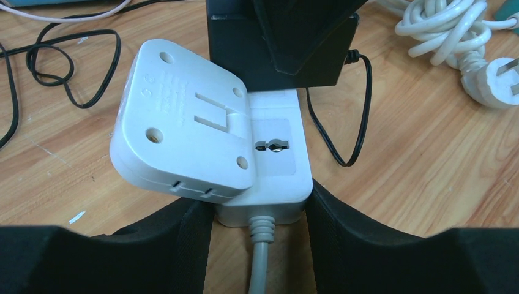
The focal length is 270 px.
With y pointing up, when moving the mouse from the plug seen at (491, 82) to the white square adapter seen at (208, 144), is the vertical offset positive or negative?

negative

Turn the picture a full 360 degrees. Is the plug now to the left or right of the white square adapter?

right

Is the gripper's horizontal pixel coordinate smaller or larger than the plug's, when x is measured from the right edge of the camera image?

larger

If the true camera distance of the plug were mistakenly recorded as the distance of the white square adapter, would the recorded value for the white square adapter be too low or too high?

too high

